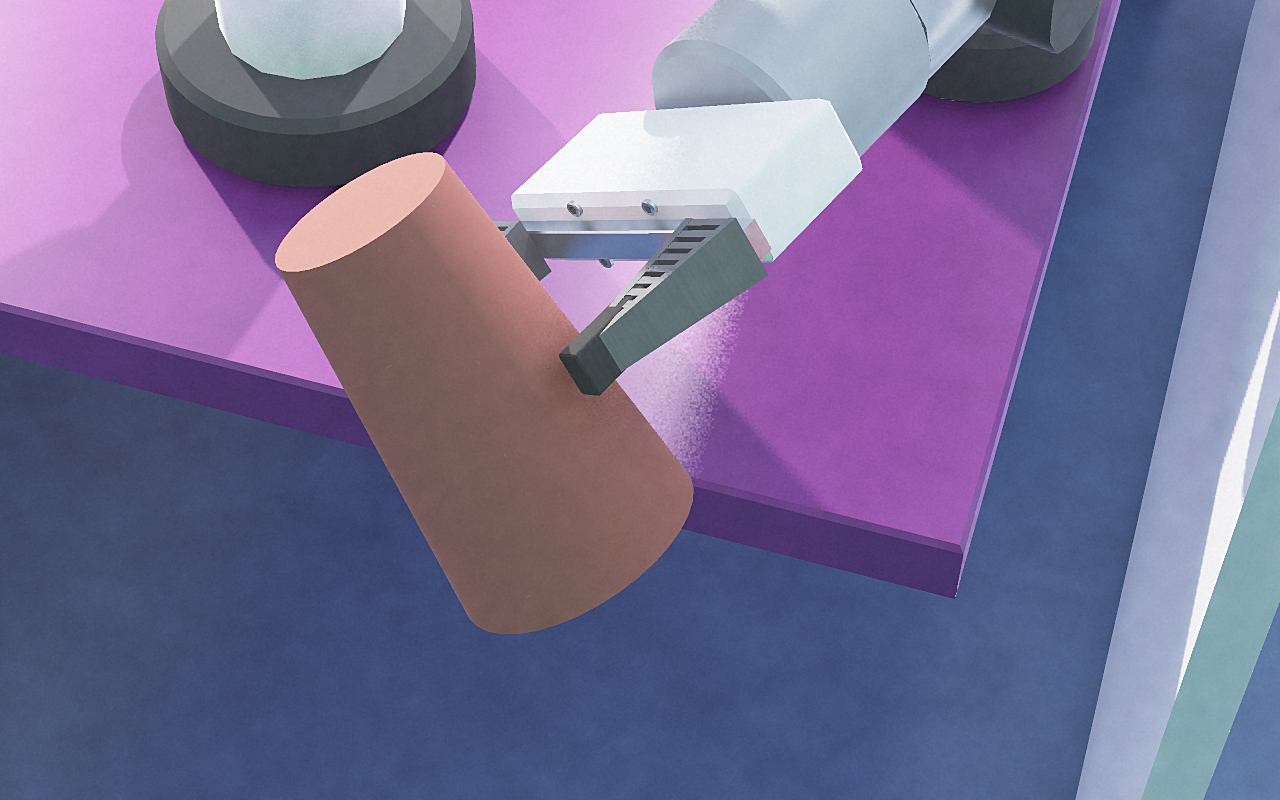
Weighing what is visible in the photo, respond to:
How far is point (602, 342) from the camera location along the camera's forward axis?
58.9 centimetres

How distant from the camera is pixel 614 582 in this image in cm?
61.0

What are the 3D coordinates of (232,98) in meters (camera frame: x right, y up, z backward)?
(-0.148, 0.110, -0.844)

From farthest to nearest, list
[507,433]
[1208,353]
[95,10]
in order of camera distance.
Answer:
[1208,353], [95,10], [507,433]

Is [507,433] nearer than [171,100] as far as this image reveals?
Yes

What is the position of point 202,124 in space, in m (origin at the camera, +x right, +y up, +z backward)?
(-0.161, 0.101, -0.854)

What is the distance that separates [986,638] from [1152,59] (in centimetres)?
61.1

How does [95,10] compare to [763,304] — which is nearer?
[763,304]

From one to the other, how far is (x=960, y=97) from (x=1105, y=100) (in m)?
1.08

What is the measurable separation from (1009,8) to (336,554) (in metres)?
1.01

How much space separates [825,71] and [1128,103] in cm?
132.6

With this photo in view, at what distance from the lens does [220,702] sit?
1.55m

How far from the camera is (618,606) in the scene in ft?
5.26

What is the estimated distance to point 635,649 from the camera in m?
1.58

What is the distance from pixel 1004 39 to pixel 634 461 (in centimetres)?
32.7

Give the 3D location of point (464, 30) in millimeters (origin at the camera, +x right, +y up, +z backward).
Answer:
(-66, 139, -870)

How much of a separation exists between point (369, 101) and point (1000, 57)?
0.24 metres

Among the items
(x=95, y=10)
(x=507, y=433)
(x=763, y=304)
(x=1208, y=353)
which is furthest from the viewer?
(x=1208, y=353)

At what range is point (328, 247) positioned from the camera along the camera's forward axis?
583mm

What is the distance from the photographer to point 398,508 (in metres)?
1.66

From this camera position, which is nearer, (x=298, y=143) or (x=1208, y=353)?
(x=298, y=143)

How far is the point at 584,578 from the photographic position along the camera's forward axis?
608 mm

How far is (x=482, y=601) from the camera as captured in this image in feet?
2.03
